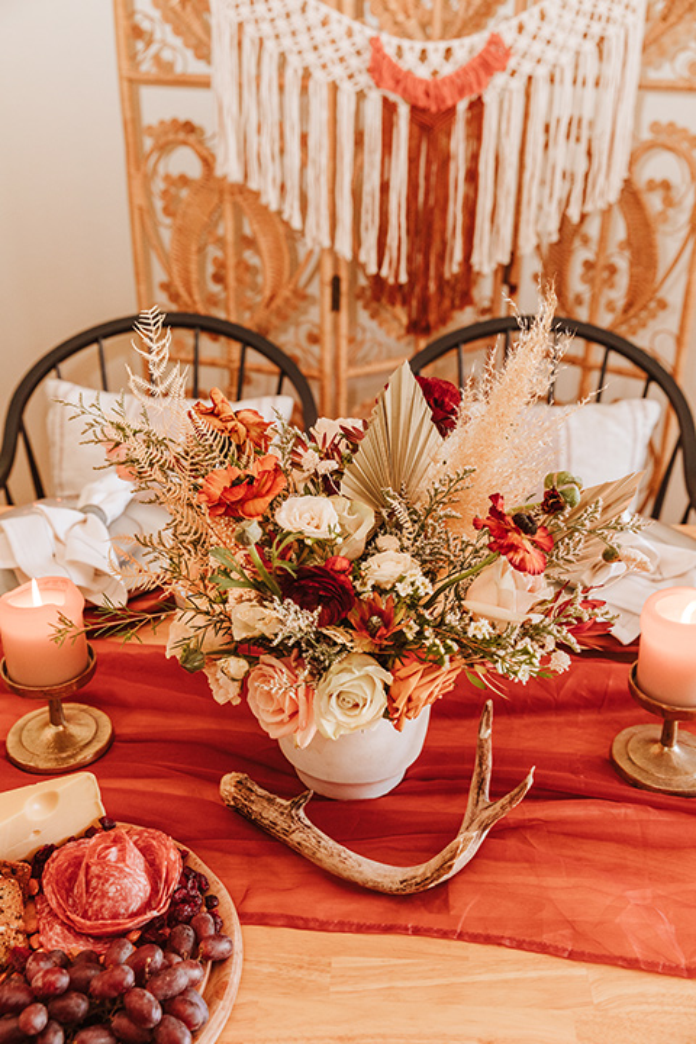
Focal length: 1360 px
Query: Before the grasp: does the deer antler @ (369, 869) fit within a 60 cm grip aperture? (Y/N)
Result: Y
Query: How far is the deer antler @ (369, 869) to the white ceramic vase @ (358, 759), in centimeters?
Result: 10.3 cm
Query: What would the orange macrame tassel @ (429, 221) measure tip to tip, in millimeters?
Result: 363 mm
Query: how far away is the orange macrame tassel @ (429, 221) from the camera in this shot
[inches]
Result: 88.4 in
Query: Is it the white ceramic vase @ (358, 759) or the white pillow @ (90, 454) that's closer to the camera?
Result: The white ceramic vase
